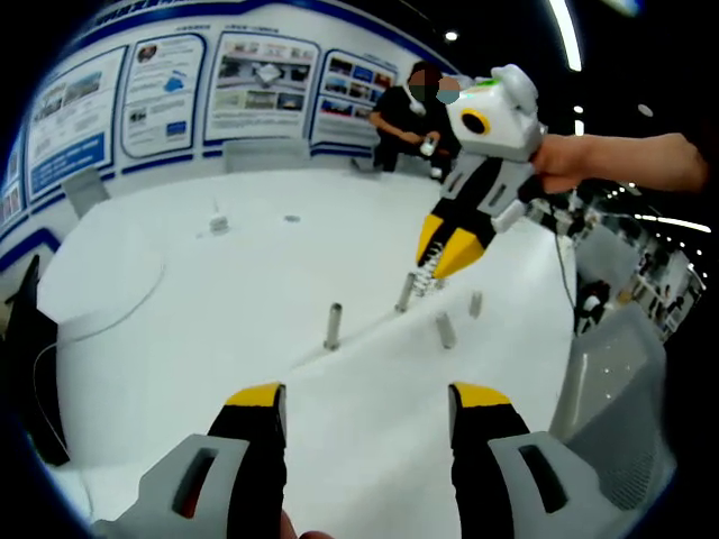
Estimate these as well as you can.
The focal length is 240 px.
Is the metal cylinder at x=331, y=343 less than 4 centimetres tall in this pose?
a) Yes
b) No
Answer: b
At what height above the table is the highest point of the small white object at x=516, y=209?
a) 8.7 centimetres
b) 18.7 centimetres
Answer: b
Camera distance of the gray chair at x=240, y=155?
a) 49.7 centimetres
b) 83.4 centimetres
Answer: b
